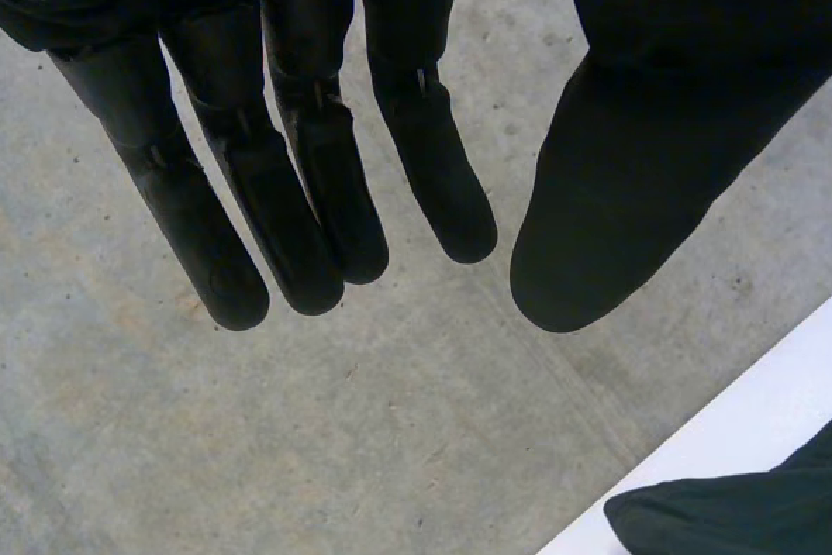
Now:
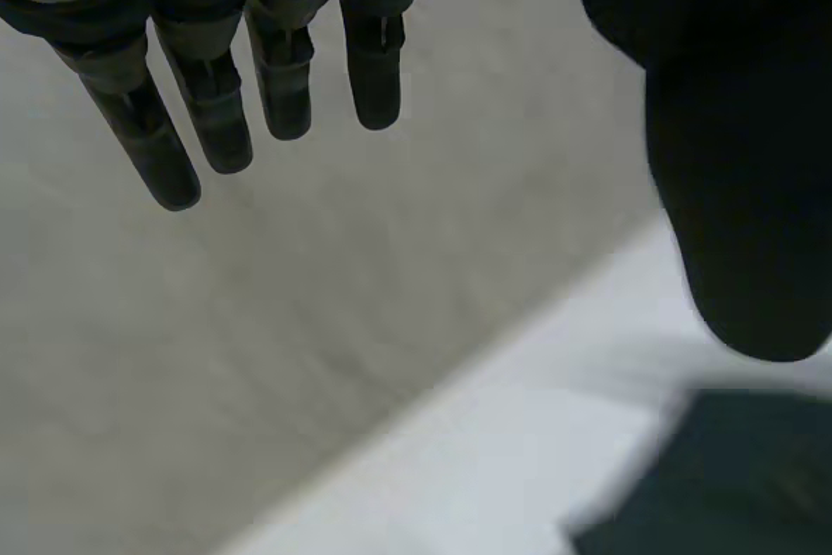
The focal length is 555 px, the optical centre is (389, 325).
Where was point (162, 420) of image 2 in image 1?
[408, 450]
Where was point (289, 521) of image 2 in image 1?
out of view
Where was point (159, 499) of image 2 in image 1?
[413, 539]
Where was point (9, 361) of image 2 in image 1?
[257, 395]
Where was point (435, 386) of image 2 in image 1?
[720, 392]
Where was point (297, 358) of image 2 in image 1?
[547, 370]
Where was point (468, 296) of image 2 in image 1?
[746, 276]
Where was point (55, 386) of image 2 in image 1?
[301, 419]
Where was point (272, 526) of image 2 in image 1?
out of view
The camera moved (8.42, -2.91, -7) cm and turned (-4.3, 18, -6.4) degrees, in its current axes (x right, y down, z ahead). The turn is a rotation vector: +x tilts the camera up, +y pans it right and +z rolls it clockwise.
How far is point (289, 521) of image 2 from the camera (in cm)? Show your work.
In image 1: out of view, so can't triangulate
Depth by eye ≈ 62.0 cm
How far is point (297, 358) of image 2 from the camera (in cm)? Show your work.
In image 1: (547, 370)
Lens distortion: small
With the camera's turn undone = (547, 370) rotated by (4.3, -18, 6.4) degrees = (365, 334)
Shift in x = 365 - 297 = 68 px
Pixels from centre = 365 - 389 = -24 px
Depth = (focal length * move right - pixels from centre * move ahead) / shift = (555 * 8.42 - (-24) * (-7)) / 68 = (4673.1 - 168) / 68 = 4505.1 / 68 = 66.3 cm
